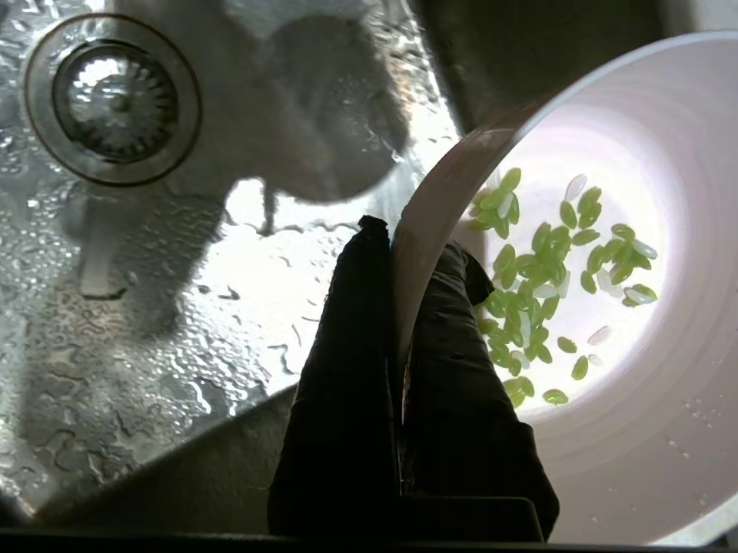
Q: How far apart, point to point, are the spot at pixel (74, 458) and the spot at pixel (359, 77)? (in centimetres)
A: About 38.6 centimetres.
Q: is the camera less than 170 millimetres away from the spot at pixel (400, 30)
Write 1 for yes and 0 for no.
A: 0
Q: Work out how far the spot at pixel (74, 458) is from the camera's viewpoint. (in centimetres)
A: About 40.0 centimetres.
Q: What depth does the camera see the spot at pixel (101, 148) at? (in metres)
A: About 0.349 metres.
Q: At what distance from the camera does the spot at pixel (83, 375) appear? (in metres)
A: About 0.385 metres.
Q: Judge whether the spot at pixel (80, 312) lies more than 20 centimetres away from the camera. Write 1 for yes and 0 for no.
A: 1
